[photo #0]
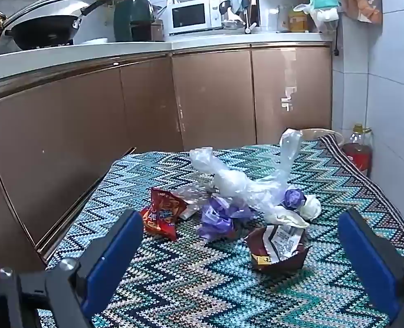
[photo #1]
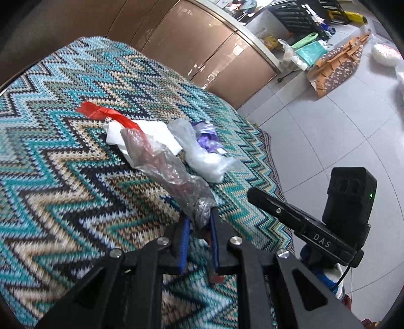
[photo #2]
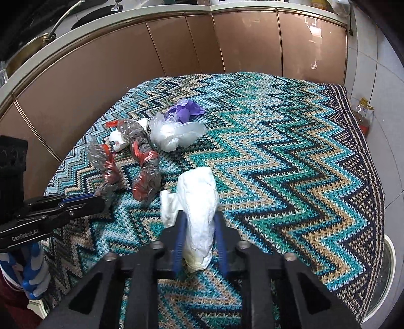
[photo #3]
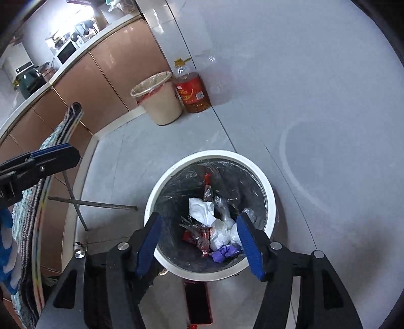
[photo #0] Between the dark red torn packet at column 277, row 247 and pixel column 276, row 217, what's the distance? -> approximately 4.9 cm
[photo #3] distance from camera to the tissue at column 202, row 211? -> approximately 36.6 cm
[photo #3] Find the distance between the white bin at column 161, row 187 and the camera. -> approximately 33.2 cm
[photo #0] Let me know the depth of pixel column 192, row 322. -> approximately 24.7 cm
